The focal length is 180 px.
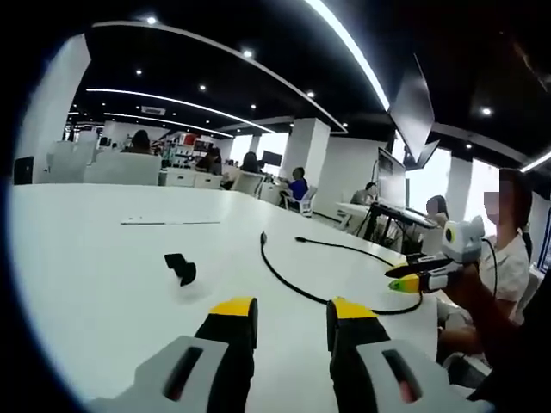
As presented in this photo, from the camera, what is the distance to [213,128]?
596.3 centimetres

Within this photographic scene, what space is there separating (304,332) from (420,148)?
110.1 cm

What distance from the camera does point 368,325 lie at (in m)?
0.067

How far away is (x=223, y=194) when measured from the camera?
1006 millimetres

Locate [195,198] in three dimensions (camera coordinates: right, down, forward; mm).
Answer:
(-413, -58, 741)

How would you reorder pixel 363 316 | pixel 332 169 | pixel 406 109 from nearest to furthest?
pixel 363 316 → pixel 406 109 → pixel 332 169

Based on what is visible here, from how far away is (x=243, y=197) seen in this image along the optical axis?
104.0 cm

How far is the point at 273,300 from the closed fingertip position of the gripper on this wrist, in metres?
0.130

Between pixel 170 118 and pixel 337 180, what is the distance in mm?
6260

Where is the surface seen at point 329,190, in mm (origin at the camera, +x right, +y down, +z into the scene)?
(1295, -646, 5539)

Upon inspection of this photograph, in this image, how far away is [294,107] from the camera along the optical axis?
13.773 feet

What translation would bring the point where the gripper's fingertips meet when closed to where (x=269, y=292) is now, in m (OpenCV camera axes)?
(-0.025, 0.069, 0.124)

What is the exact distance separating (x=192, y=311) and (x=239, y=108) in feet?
18.863

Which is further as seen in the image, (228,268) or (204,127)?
(204,127)

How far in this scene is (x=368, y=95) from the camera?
261.7 cm

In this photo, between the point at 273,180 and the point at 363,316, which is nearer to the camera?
the point at 363,316

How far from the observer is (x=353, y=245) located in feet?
1.835

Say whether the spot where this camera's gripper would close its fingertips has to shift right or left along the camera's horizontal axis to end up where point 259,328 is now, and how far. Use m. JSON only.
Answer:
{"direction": "left", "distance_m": 0.029}

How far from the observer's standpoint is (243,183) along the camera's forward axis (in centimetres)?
240.4

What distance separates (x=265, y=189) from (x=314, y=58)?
240.9cm

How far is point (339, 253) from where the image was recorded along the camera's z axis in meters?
0.471

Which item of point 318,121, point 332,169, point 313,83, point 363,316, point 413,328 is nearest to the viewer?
point 363,316

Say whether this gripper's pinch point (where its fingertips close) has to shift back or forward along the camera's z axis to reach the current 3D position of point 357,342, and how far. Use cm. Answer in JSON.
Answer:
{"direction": "back", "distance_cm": 6.7}

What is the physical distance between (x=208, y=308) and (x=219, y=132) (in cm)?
683.9

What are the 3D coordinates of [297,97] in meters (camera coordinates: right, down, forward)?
(0.223, -2.615, 3.587)

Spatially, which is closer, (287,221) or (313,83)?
(287,221)

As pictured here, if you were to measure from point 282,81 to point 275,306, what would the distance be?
135.88 inches
